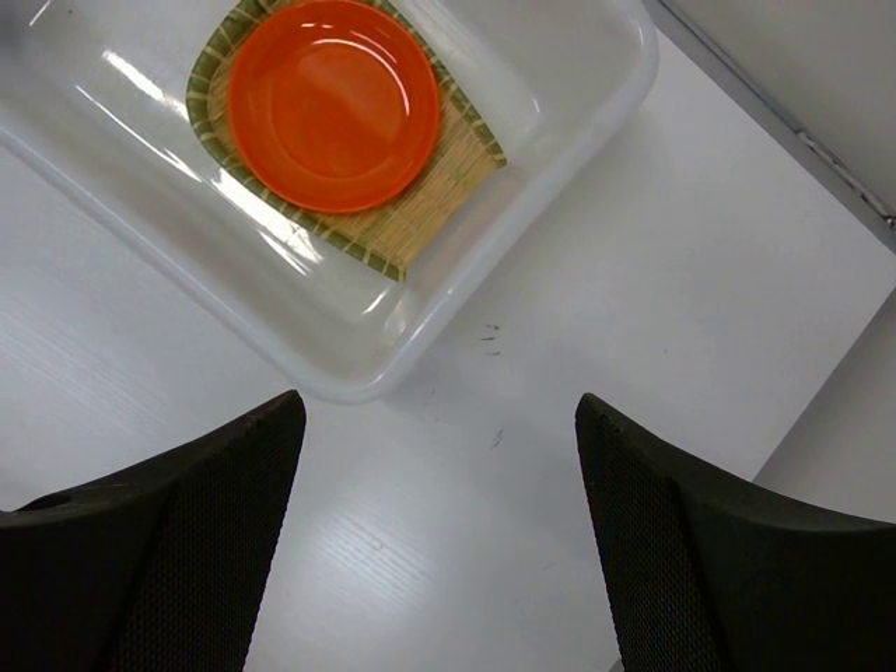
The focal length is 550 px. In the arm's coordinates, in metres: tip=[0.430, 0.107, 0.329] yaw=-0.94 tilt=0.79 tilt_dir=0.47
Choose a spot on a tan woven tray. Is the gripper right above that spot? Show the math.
Tan woven tray: at (387, 237)
Spot straight below the gripper: (402, 334)
Error right in the image ≈ -0.007 m
Error up in the image ≈ 0.066 m
Image right, in the arm's axes = (cos(yaw), sin(yaw)) = (cos(-0.94), sin(-0.94)) = (0.590, -0.808)
Image up, in the arm's axes = (-sin(yaw), cos(yaw)) = (0.808, 0.590)
Move = error right * image right + error up * image up = -0.007 * (0.590, -0.808) + 0.066 * (0.808, 0.590) = (0.049, 0.045) m
Goal = tip + move = (0.430, 0.107) + (0.049, 0.045) = (0.479, 0.152) m
Length of the move = sqrt(0.049^2 + 0.045^2) = 0.067 m
Lined up (within 0.02 m)? 0.067 >= 0.02, so no
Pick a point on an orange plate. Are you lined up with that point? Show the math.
Orange plate: at (333, 90)
Spot straight below the gripper: (402, 334)
Error right in the image ≈ -0.045 m
Error up in the image ≈ 0.173 m
Image right, in the arm's axes = (cos(yaw), sin(yaw)) = (cos(-0.94), sin(-0.94)) = (0.590, -0.808)
Image up, in the arm's axes = (-sin(yaw), cos(yaw)) = (0.808, 0.590)
Move = error right * image right + error up * image up = -0.045 * (0.590, -0.808) + 0.173 * (0.808, 0.590) = (0.113, 0.138) m
Goal = tip + move = (0.430, 0.107) + (0.113, 0.138) = (0.543, 0.245) m
Length of the move = sqrt(0.113^2 + 0.138^2) = 0.178 m
Lined up (within 0.02 m)? 0.178 >= 0.02, so no
